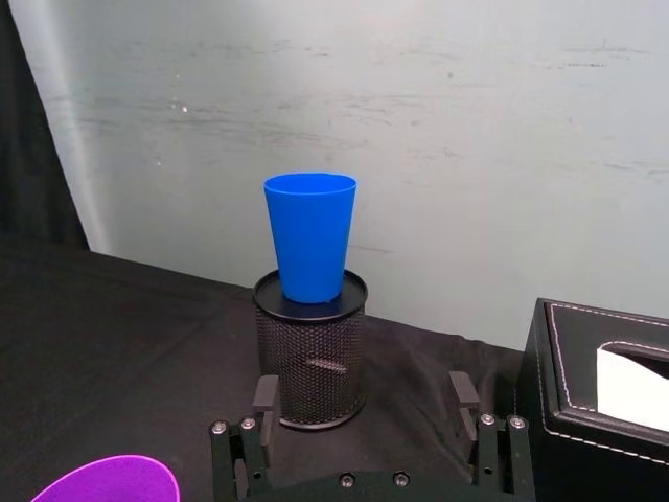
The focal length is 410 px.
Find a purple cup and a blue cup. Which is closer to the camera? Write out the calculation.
Purple cup: pixel (127, 478), depth ≈ 18.6 cm
Blue cup: pixel (309, 204), depth ≈ 24.8 cm
Depths: 18.6 < 24.8
Answer: purple cup
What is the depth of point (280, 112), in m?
0.723
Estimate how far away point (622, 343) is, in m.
0.246
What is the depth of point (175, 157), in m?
0.847
